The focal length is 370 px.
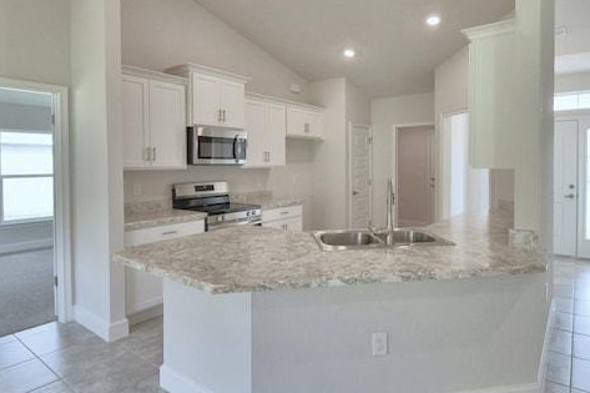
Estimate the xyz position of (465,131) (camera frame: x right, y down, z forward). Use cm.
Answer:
(269, -102, 556)

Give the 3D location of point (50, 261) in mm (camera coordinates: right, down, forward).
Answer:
(-3369, 877, 5512)

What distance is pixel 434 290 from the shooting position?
189 cm

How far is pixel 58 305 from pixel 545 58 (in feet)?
14.3

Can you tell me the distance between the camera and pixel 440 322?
192 cm

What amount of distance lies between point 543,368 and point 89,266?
3.47 metres

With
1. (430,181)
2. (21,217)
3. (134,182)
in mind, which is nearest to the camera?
(134,182)

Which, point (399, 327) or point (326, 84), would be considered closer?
point (399, 327)

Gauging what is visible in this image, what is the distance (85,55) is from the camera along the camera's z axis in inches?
123

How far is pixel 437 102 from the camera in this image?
4950 millimetres

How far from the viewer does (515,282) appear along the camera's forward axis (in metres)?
1.95

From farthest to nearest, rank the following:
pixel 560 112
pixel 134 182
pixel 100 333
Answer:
pixel 560 112
pixel 134 182
pixel 100 333

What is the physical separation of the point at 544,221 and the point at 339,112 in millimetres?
3690

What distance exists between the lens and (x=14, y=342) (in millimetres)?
3137

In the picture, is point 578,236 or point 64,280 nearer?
point 64,280

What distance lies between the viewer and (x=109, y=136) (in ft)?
9.74

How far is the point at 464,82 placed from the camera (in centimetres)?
436

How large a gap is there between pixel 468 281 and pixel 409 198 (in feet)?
20.3

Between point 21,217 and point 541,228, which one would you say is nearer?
point 541,228

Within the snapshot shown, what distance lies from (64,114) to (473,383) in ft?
11.9

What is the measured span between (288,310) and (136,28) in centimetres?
331

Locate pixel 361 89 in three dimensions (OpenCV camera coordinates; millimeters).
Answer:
(1100, -1771, 5902)

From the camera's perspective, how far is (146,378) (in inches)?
100.0
